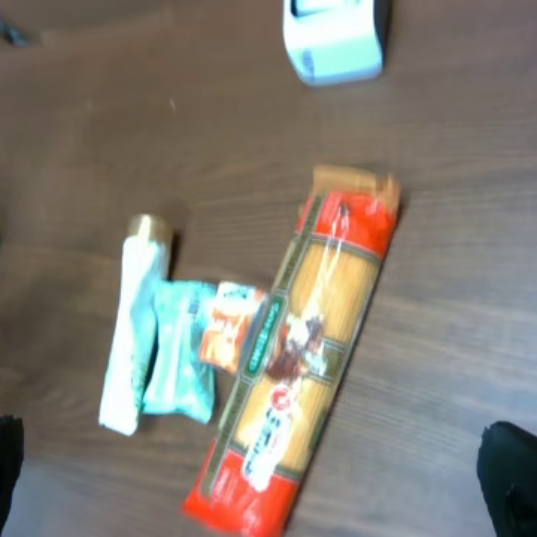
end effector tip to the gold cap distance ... 17 inches
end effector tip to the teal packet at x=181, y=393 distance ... 14 inches
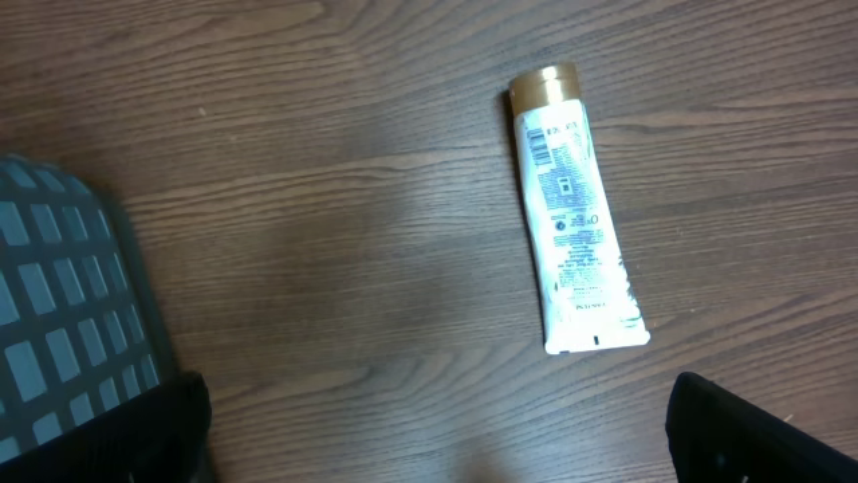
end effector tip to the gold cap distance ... 10 inches
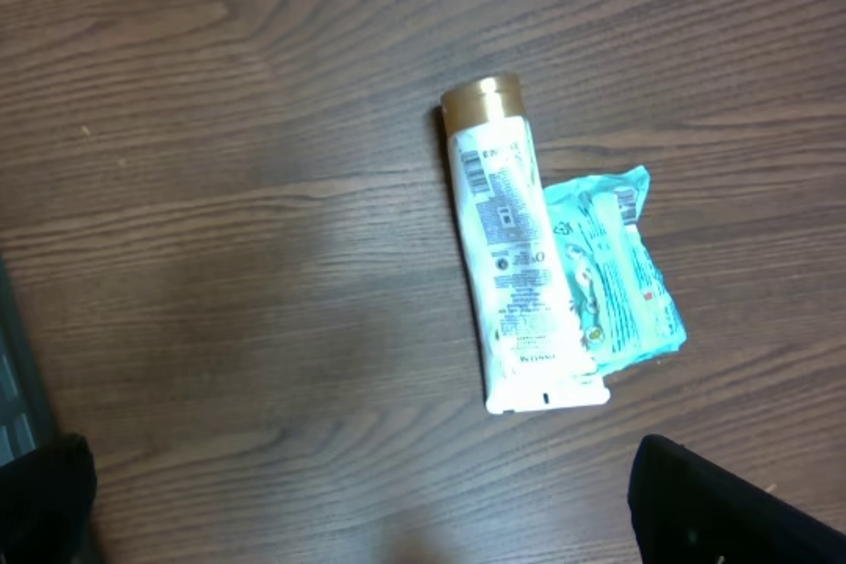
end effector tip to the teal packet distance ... 11 inches
